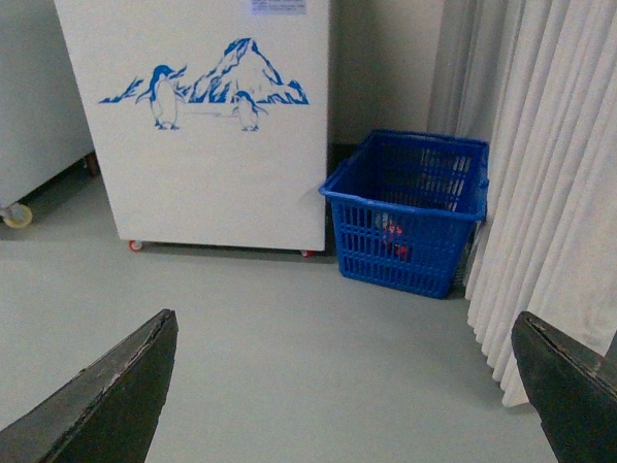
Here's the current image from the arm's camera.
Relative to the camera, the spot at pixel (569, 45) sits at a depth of 52 cm.
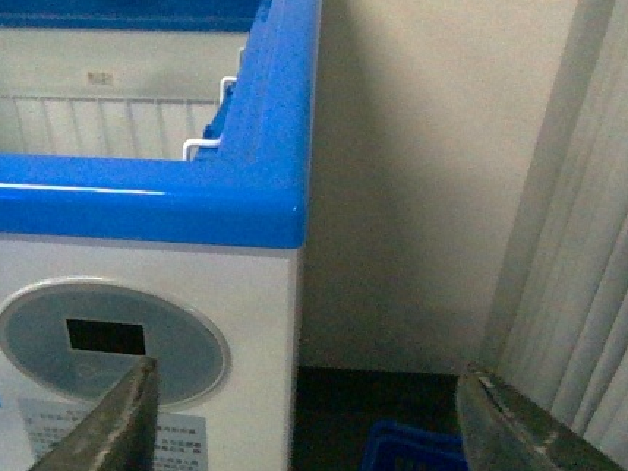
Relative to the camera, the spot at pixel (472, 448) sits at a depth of 8 cm.
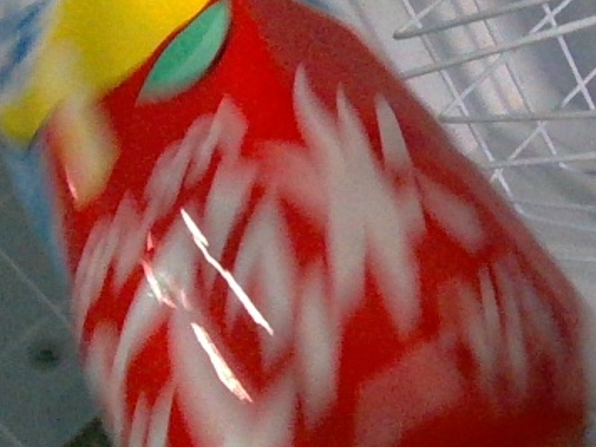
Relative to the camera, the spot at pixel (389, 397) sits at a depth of 6 cm.
